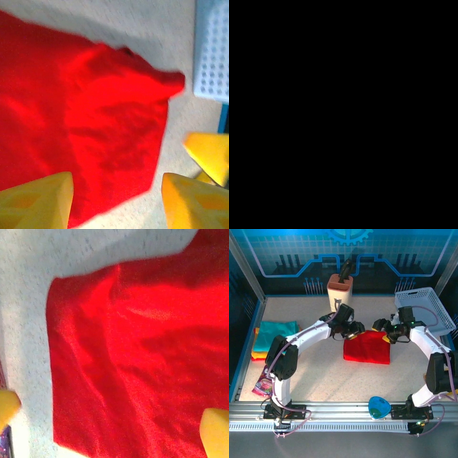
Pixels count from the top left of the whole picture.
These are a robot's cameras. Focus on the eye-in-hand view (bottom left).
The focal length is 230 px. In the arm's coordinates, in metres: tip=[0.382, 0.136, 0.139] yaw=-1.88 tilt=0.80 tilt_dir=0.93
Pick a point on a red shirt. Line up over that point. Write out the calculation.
Red shirt: at (169, 357)
Where the gripper would land: (190, 364)
Offset right in the image: about -0.014 m
Offset up in the image: about 0.002 m
Image right, in the arm's axes = (cos(yaw), sin(yaw)) = (cos(-1.88), sin(-1.88)) = (-0.304, -0.953)
Image up, in the arm's axes = (-sin(yaw), cos(yaw)) = (0.953, -0.304)
Move = offset right * image right + offset up * image up = -0.014 * (-0.304, -0.953) + 0.002 * (0.953, -0.304) = (0.006, 0.013) m
New position = tip + move = (0.382, 0.136) + (0.006, 0.013) = (0.388, 0.149) m
Distance to move = sqrt(0.006^2 + 0.013^2) = 0.014 m
Lined up before moving (within 0.02 m)? 0.014 < 0.02, so yes
